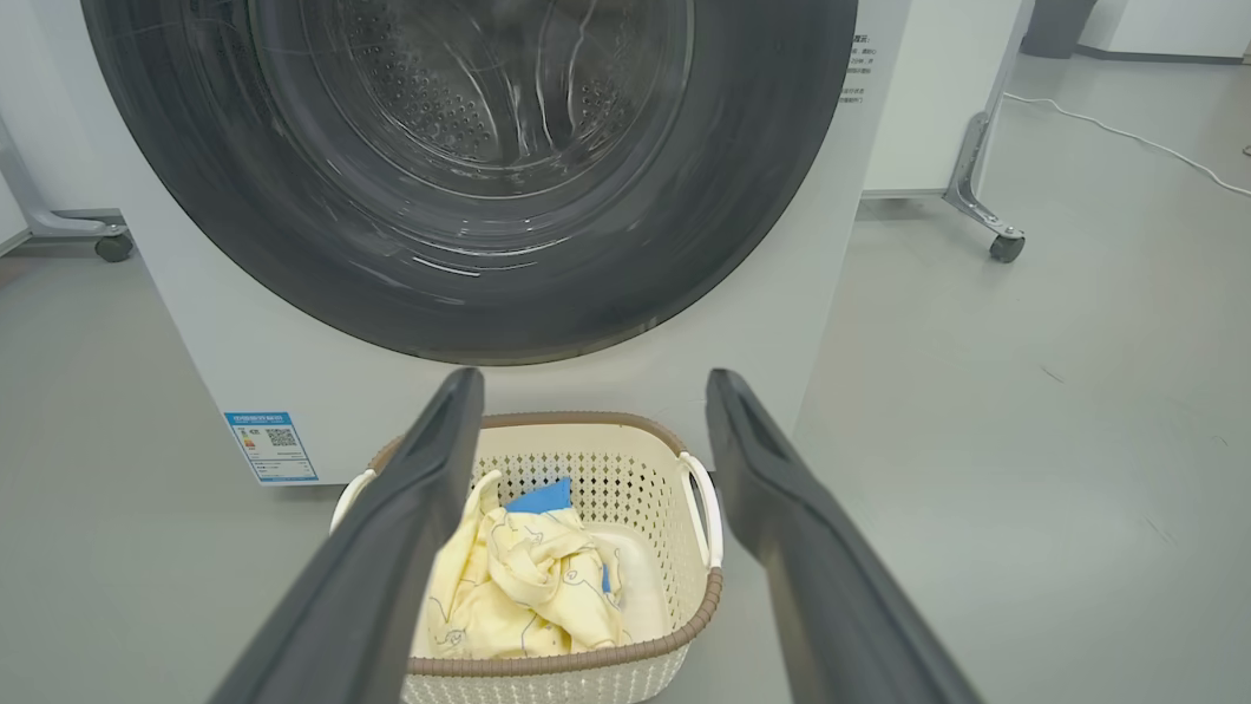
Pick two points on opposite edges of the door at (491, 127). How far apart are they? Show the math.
Real span ≈ 45.9 cm
Opposite edges: (129, 127), (827, 127)
Apparent span = 827 − 129 = 698 px
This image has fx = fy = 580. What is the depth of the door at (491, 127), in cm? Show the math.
Depth = focal length × real span / apparent span = 580 × 45.9 / 698 = 38.1 cm
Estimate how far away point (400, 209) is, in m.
0.462
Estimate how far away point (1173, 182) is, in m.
1.379
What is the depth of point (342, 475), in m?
0.614
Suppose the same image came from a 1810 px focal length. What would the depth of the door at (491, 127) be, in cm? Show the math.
Depth = focal length × real span / apparent span = 1810 × 45.9 / 698 = 119.0 cm
